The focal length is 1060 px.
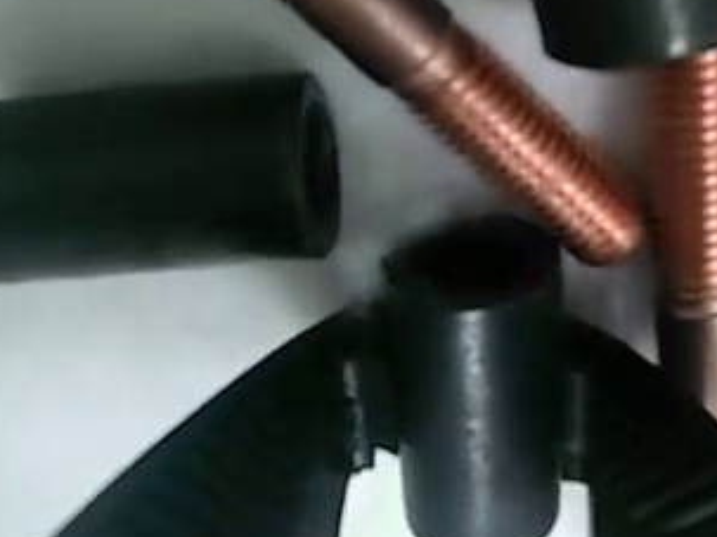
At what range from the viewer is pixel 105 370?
0.496 ft

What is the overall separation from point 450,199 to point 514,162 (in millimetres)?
18

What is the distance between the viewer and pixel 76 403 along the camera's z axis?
0.156 meters

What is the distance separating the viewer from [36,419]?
159mm

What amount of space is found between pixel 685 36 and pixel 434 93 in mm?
26

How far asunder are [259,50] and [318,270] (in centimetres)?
3.1

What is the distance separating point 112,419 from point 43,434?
0.036 feet

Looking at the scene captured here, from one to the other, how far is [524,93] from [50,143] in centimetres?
4.9

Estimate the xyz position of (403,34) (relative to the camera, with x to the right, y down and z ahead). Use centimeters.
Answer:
(0.4, -2.3, 10.3)

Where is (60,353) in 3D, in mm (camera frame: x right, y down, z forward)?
(-39, 11, 151)

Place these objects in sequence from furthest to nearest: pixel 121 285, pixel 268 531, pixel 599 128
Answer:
pixel 121 285
pixel 599 128
pixel 268 531

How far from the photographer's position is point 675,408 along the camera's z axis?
110mm

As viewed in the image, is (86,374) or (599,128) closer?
(599,128)

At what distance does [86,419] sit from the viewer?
0.157m

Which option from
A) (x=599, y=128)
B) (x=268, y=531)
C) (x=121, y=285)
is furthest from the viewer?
(x=121, y=285)

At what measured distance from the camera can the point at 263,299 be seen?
141mm

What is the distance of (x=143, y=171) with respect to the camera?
0.368 ft

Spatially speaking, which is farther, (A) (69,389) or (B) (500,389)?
(A) (69,389)

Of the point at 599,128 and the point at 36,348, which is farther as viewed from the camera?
the point at 36,348

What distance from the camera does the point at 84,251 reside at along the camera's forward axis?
4.66 inches

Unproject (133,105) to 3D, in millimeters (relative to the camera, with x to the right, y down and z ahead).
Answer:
(-23, -17, 114)

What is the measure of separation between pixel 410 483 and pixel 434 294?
2.7cm

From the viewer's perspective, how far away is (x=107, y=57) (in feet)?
0.405
